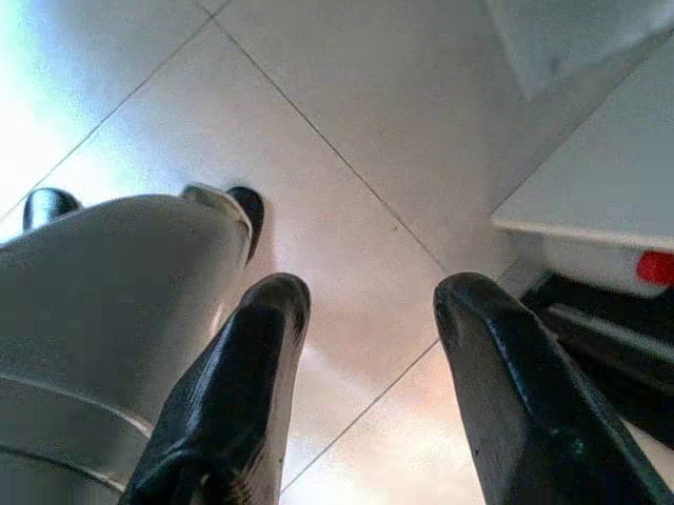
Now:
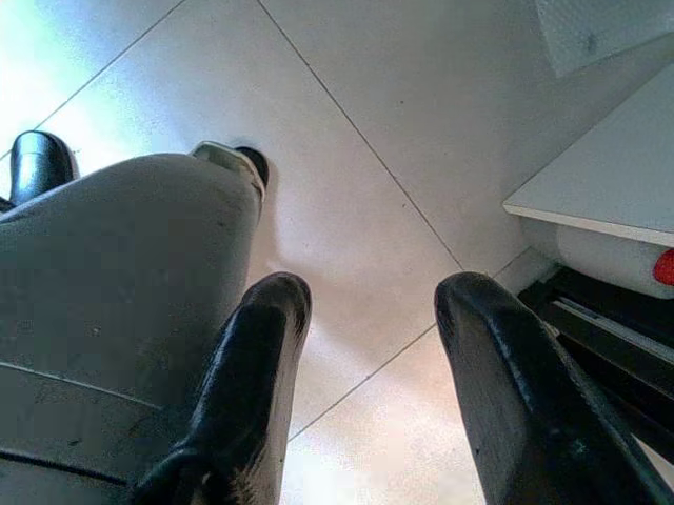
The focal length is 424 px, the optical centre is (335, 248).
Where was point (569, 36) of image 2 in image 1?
[533, 59]
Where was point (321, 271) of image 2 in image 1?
[321, 299]
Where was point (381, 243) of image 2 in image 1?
[377, 266]
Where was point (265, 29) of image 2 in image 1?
[251, 75]
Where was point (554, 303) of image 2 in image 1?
[548, 309]
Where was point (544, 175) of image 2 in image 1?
[526, 188]
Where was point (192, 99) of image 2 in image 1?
[185, 145]
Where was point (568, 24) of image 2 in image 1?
[531, 49]
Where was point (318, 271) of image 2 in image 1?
[317, 297]
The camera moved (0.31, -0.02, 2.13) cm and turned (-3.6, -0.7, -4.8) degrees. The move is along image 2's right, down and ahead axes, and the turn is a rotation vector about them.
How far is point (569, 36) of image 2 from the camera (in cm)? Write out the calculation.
In image 1: (533, 59)
Lens distortion: small
Without the rotation = (533, 59) rotated by (3.6, 0.7, 4.8) degrees = (562, 43)
Parallax in x = 562 - 569 = -7 px, too small to triangulate
Depth ≈ 58.1 cm
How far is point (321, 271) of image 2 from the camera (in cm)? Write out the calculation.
In image 1: (321, 299)
Lens distortion: small
Without the rotation = (321, 299) rotated by (3.6, 0.7, 4.8) degrees = (323, 271)
Parallax in x = 323 - 321 = 2 px, too small to triangulate
Depth ≈ 63.1 cm
